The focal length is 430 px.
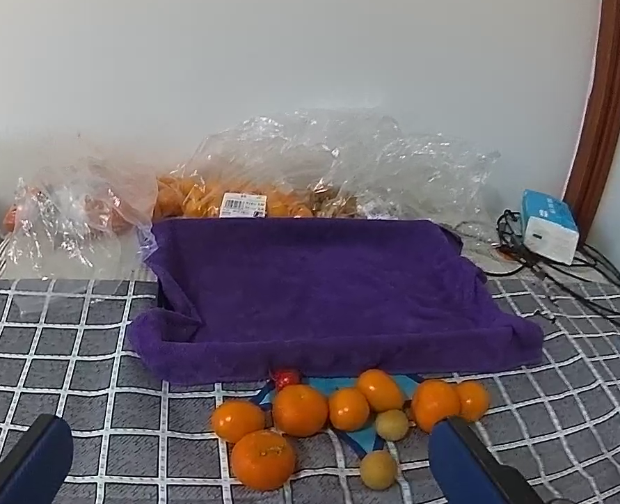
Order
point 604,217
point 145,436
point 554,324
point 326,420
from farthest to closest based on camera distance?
point 604,217 → point 554,324 → point 326,420 → point 145,436

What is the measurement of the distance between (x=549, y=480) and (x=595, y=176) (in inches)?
24.83

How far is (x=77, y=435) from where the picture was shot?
257 mm

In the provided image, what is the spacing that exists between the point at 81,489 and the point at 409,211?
1.646ft

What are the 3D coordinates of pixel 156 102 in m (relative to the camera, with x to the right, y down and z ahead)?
(-0.209, -0.216, 0.552)

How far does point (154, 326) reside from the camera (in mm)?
311

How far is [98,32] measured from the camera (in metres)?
0.486

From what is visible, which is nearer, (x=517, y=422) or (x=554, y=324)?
(x=517, y=422)

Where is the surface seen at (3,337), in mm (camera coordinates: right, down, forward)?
(-281, 74, 317)

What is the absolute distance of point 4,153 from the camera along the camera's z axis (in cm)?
53.0

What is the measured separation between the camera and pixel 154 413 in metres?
0.284

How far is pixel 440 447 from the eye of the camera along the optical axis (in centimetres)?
10.3

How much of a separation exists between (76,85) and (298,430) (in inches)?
21.27

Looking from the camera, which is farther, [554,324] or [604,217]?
[604,217]

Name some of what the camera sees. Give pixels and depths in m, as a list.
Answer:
- blue-white box [547,225]: 0.578 m
- small red fruit [287,376]: 0.318 m
- purple towel-lined tray [328,287]: 0.446 m

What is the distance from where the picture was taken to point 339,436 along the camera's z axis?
295 mm

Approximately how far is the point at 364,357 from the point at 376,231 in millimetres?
216

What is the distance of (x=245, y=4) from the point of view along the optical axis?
51.1 cm
